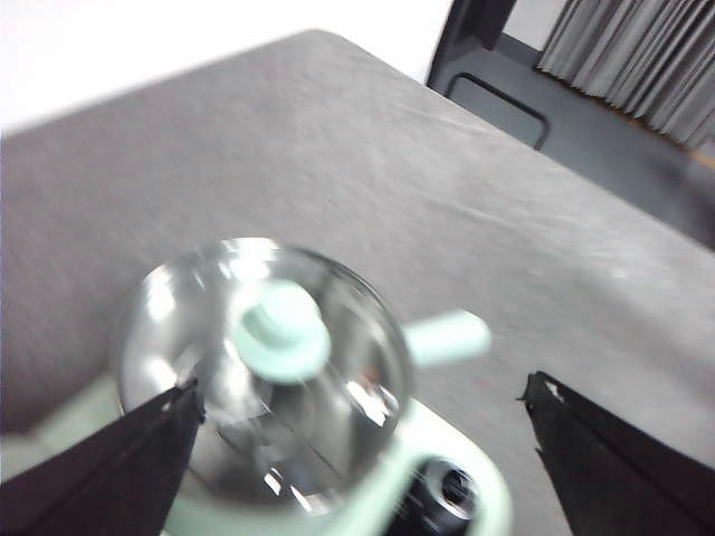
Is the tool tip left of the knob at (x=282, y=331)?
nope
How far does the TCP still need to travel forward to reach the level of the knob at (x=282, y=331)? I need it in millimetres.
111 millimetres
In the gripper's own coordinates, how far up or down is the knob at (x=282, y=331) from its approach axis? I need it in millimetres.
down: 42 millimetres
